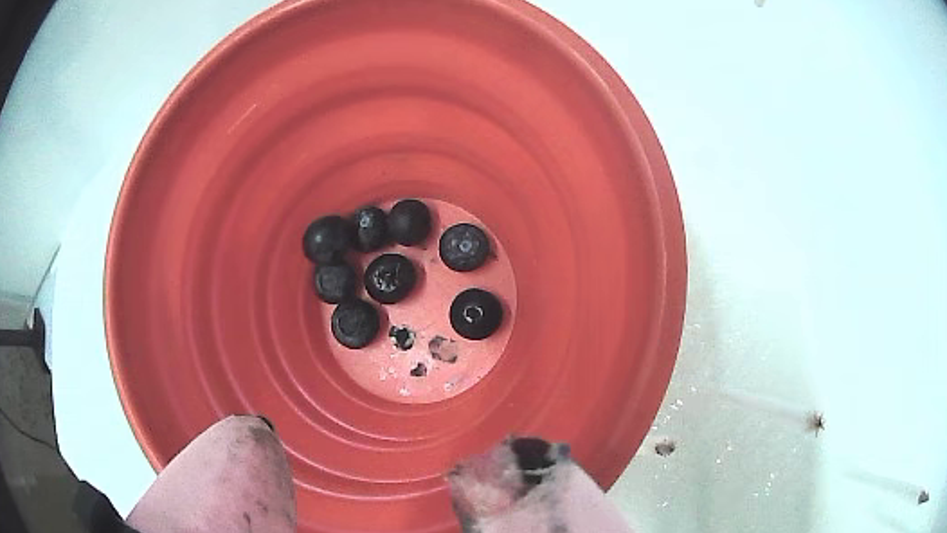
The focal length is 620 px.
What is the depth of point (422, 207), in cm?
20.9
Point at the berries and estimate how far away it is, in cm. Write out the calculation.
Location: (389, 278)
Edge pixels: (364, 278), (416, 278)
Size in pixels = 416 - 364 = 52 px
Real size ≈ 1.8 cm
Distance from the camera = focal length · real size / size in pixels = 620 · 1.8 / 52 = 21.5 cm
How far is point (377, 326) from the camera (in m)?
0.213
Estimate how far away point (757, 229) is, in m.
0.186
